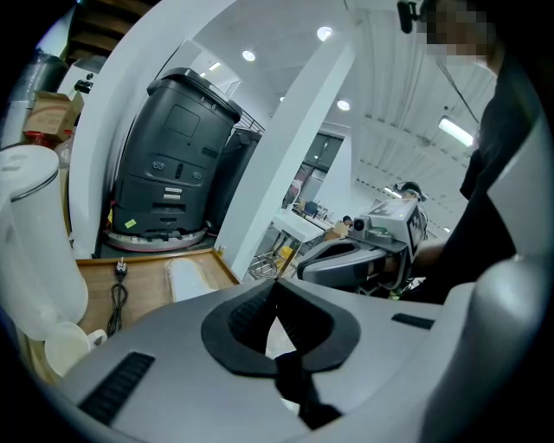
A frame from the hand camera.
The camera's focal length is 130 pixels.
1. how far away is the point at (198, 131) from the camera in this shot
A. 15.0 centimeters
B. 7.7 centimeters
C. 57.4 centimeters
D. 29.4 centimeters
C
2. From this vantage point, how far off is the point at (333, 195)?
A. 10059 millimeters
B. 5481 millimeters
B
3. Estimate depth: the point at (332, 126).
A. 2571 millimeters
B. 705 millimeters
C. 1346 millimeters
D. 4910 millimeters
D
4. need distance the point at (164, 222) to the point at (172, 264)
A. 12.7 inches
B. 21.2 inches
B
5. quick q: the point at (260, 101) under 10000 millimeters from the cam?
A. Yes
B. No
A
